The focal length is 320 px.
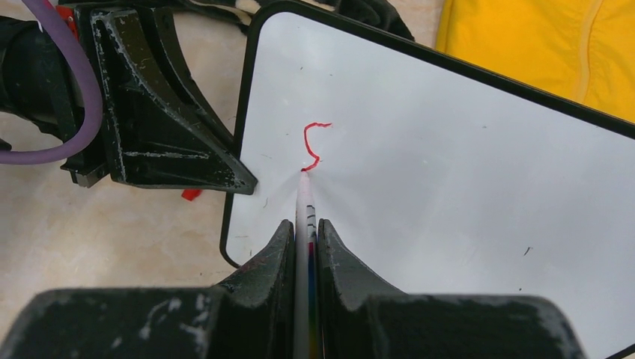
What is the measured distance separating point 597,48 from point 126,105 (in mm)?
465

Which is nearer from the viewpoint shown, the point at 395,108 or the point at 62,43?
the point at 62,43

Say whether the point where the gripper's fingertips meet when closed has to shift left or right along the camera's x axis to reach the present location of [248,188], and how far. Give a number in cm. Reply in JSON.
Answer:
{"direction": "left", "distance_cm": 4.2}

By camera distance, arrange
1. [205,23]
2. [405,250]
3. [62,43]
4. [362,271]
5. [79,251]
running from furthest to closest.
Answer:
[205,23] → [79,251] → [405,250] → [62,43] → [362,271]

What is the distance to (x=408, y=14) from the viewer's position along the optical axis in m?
0.393

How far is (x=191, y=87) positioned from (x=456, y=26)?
29.6 cm

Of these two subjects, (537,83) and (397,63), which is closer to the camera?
(397,63)

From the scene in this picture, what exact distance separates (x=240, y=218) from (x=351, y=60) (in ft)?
0.468

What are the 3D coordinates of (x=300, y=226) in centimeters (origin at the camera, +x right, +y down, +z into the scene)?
(-0.7, 1.8, 13.1)

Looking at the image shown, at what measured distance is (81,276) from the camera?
287mm

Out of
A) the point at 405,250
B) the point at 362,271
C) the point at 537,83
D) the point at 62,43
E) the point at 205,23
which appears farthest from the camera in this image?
the point at 205,23

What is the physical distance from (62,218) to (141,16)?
0.223 meters

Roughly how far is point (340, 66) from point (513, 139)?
96 mm

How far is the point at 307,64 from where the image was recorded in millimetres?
166

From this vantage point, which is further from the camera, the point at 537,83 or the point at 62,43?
the point at 537,83

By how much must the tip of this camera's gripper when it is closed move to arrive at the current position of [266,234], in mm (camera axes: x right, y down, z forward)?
(-35, 20, 98)

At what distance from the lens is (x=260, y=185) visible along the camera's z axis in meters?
0.220

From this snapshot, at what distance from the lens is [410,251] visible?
0.224 metres

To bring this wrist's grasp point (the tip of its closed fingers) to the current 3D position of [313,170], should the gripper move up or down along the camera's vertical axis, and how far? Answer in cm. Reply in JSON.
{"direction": "up", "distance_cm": 2.8}

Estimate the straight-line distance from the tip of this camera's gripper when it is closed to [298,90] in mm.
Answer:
75

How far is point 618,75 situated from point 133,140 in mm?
473

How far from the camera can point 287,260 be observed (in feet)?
0.310

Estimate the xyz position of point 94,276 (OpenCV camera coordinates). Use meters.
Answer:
(-0.201, 0.085, 0.288)

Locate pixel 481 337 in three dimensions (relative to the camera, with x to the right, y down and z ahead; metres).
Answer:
(0.016, 0.015, 0.031)

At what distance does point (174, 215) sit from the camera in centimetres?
30.8

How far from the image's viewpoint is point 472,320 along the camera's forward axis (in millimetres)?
32

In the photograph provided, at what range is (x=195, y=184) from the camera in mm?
208
